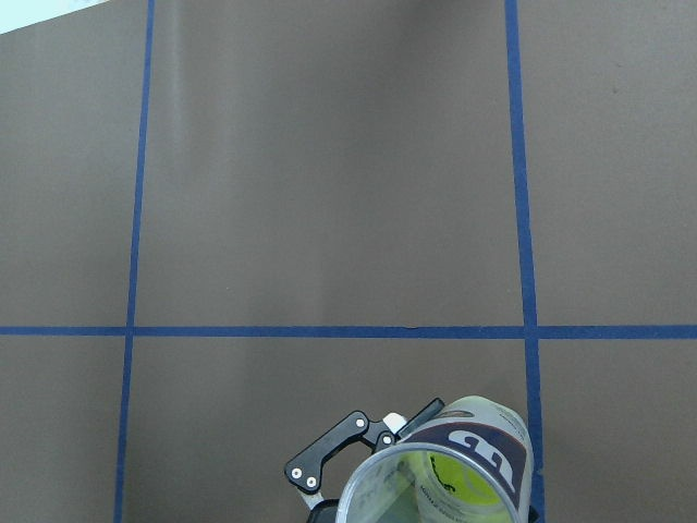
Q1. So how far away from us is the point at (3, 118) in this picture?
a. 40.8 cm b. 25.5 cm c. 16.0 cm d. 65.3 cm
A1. d

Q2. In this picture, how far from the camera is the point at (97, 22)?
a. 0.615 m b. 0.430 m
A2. a

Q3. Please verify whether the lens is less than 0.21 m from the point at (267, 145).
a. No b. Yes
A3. a

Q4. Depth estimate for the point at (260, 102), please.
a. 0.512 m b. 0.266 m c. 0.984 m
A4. a

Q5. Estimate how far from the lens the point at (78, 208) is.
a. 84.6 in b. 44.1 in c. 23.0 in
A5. c

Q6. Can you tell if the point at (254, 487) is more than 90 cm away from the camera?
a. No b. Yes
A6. a

